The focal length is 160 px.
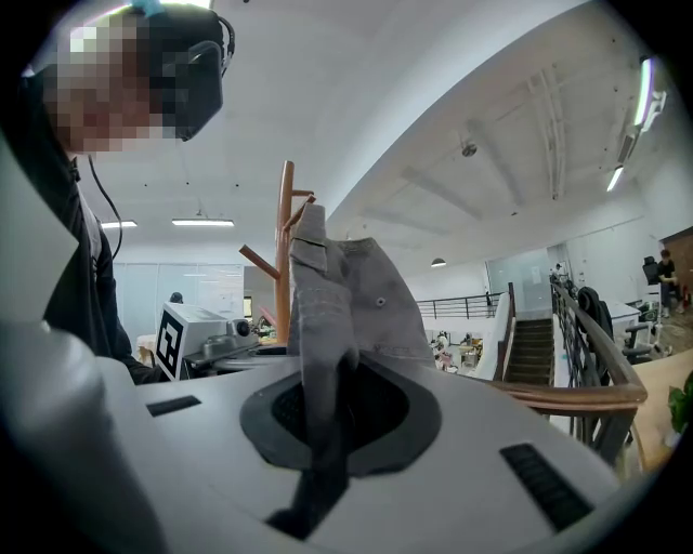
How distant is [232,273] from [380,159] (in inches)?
154.64

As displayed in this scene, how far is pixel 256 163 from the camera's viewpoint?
2.242 m

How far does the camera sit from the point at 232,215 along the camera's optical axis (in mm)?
3469

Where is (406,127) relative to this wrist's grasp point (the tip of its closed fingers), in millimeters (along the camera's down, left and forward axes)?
(-804, -305, 526)

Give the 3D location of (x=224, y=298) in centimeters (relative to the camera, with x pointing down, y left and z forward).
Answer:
(51.1, 280.4, 323.1)

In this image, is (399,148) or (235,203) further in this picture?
(235,203)

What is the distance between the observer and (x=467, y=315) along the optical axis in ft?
18.073

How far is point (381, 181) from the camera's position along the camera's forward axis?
1070mm

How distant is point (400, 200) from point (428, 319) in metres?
5.732

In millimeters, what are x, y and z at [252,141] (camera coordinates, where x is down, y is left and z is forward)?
(-1975, 1384, 1804)

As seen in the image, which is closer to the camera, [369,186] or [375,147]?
[375,147]

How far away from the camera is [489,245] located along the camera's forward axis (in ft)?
15.522

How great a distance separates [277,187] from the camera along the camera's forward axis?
2.922 meters

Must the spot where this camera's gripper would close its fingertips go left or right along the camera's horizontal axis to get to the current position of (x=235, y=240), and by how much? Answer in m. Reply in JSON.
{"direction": "left", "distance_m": 2.736}

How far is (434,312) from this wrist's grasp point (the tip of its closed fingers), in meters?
7.768

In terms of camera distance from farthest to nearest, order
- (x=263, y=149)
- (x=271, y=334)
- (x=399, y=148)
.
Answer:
(x=271, y=334)
(x=263, y=149)
(x=399, y=148)

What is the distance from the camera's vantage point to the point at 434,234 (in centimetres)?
570.6

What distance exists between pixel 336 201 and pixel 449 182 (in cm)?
315.6

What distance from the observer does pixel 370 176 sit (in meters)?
1.014

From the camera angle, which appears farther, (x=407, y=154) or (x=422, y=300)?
(x=422, y=300)

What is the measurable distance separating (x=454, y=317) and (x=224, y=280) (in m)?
8.033

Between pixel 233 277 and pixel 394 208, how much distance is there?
436.2 centimetres

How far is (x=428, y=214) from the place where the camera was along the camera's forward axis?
14.506ft

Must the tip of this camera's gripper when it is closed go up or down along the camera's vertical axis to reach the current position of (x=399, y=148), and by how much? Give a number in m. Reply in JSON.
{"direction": "up", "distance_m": 0.775}

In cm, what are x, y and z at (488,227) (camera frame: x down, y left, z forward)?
(-168.5, -495.6, 458.3)

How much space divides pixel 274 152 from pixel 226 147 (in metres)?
0.755

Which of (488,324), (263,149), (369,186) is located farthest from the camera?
(488,324)
